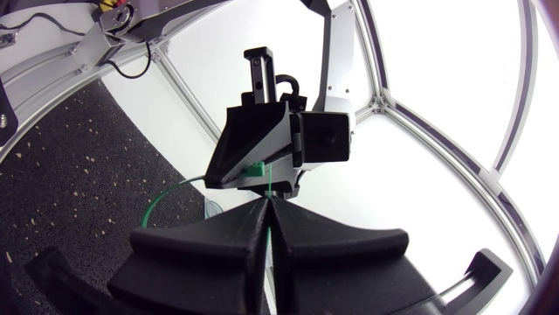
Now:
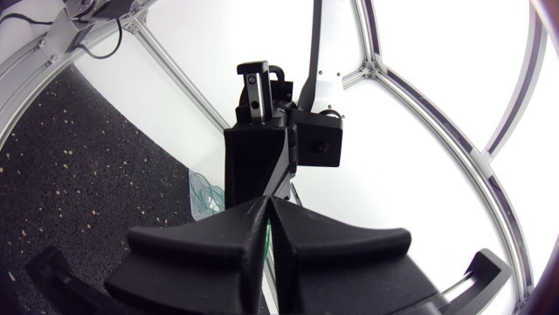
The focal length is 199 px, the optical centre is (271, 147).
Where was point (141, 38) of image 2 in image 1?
[162, 67]
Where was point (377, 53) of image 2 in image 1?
[385, 88]
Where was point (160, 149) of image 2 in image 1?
[178, 174]
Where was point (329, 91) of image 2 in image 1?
moved
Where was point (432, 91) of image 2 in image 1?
[439, 119]
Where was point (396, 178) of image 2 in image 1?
[408, 207]
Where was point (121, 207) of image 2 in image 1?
[138, 221]
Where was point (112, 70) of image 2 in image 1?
[135, 93]
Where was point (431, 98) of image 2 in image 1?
[439, 126]
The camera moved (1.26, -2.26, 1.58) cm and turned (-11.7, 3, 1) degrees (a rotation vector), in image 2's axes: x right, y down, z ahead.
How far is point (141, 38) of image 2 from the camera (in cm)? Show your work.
In image 1: (162, 67)
Lens distortion: too large to triangulate
Estimated depth ≈ 46.1 cm
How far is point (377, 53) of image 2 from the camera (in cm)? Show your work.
In image 1: (385, 88)
Lens distortion: too large to triangulate
Estimated depth ≈ 74.5 cm
